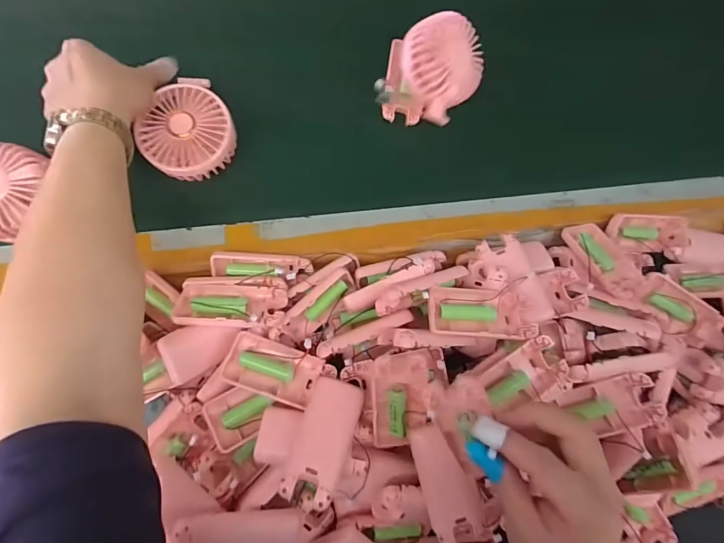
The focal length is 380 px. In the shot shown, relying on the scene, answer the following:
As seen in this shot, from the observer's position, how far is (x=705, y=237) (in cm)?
47.4

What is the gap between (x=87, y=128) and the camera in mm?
276

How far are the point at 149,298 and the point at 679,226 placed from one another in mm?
569

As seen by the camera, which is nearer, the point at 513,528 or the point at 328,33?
the point at 513,528

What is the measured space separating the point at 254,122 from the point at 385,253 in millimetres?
351

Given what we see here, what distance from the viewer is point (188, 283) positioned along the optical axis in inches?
14.23

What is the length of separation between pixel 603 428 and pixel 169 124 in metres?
0.485

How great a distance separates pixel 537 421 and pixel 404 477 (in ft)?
0.470

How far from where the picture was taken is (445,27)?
0.380 m

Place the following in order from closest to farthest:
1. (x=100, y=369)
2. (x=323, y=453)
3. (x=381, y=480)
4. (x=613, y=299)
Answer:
(x=100, y=369), (x=323, y=453), (x=381, y=480), (x=613, y=299)

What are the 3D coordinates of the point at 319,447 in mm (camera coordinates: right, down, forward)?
(-32, 134, 292)

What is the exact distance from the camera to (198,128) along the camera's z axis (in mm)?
367

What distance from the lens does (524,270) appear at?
1.216 feet

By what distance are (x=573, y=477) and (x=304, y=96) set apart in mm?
573

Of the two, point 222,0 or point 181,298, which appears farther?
point 222,0

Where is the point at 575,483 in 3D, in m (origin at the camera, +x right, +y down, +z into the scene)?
(0.123, 0.123, 0.222)

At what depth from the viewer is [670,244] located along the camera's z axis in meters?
0.441

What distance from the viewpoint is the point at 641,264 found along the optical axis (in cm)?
43.2

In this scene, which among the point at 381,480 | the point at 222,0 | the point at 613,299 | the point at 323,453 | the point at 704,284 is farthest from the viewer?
the point at 222,0

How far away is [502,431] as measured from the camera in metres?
0.236

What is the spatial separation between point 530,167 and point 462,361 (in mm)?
649

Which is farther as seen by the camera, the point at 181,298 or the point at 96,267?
the point at 181,298

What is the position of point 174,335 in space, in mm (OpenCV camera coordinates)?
(-161, 55, 329)
